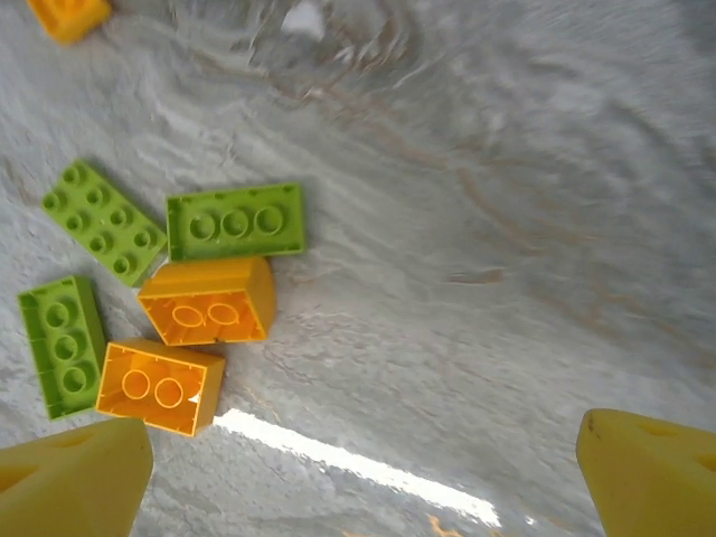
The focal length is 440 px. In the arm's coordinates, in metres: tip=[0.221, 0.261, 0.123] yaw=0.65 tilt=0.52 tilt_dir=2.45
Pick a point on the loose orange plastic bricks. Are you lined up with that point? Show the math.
Loose orange plastic bricks: at (207, 303)
Spot straight below the gripper: (394, 361)
Offset right in the image: about -0.076 m
Offset up in the image: about 0.029 m
Image right, in the arm's axes = (cos(yaw), sin(yaw)) = (cos(0.65), sin(0.65)) = (0.796, 0.605)
Image up, in the arm's axes = (-sin(yaw), cos(yaw)) = (-0.605, 0.796)
Move = offset right * image right + offset up * image up = -0.076 * (0.796, 0.605) + 0.029 * (-0.605, 0.796) = (-0.078, -0.023) m
New position = tip + move = (0.221, 0.261) + (-0.078, -0.023) = (0.143, 0.238) m
Length of the move = sqrt((-0.078)^2 + (-0.023)^2) = 0.081 m
Lined up (within 0.02 m)? 0.081 >= 0.02, so no
